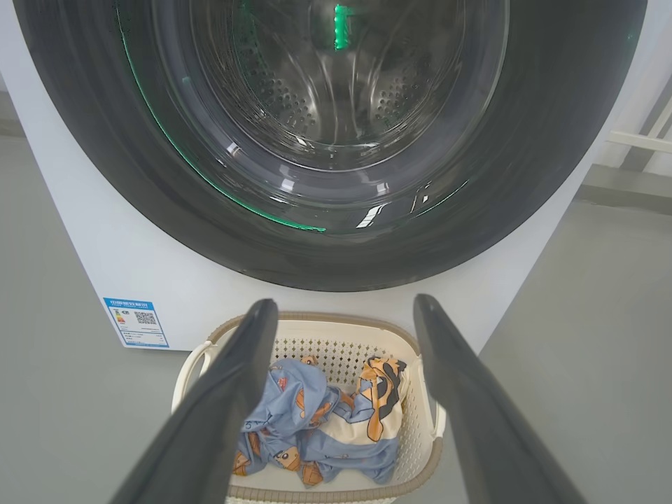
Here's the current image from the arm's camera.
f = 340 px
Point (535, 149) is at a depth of 29.7 cm.
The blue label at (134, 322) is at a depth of 50.6 cm.
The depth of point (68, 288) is 64.7 cm.
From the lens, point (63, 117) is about 29.5 cm away.
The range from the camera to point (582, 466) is 48.3 cm.
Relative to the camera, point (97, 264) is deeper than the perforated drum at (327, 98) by 9.4 cm.
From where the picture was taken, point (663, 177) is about 119.0 cm away.
